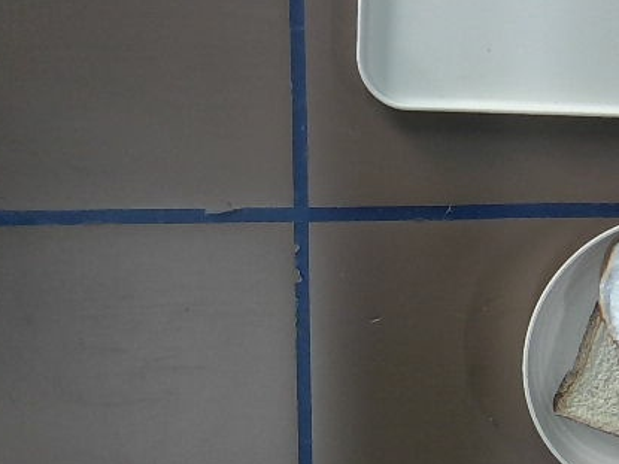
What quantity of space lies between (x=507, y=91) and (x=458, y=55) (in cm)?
4.0

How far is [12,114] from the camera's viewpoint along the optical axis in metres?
0.475

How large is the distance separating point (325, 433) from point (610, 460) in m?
0.201

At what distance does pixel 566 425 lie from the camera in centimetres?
46.0

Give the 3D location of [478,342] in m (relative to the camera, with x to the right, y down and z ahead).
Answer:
(0.117, 0.077, 0.471)

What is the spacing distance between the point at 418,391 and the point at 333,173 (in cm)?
16.3

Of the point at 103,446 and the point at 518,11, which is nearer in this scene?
the point at 518,11

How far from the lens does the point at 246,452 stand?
48.4 cm

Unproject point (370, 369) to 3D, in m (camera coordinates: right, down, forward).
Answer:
(0.043, 0.096, 0.476)

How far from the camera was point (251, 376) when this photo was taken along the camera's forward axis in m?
0.480

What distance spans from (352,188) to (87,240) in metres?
0.182

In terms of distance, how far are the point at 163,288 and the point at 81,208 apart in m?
0.075

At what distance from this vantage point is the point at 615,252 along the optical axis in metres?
0.440

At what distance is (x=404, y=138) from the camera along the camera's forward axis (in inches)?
18.34

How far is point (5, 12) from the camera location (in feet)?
1.547

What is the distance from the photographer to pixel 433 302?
0.471 metres

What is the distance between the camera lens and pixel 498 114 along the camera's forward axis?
461 mm

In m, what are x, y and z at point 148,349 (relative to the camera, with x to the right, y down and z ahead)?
(-0.110, 0.081, 0.482)

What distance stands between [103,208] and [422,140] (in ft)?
0.715
